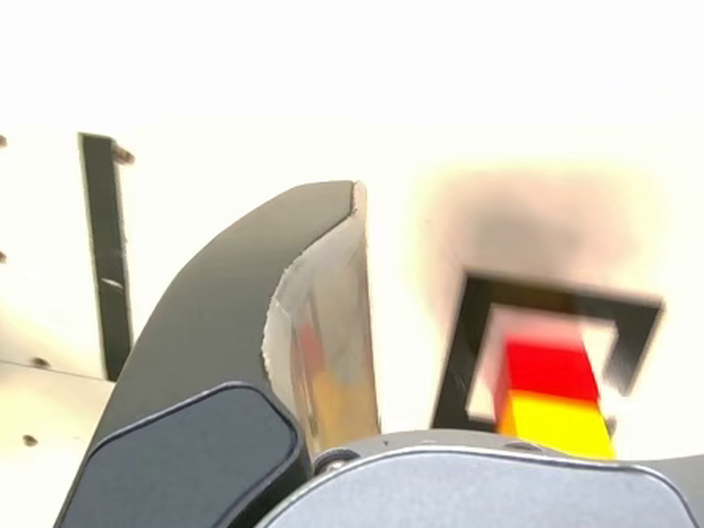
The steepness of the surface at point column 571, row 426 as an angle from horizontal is 72°.
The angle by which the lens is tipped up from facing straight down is 29°.
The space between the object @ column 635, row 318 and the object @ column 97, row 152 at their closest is 17.2 cm.
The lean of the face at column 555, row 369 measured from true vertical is 2°.
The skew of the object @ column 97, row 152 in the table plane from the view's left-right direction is 85°.
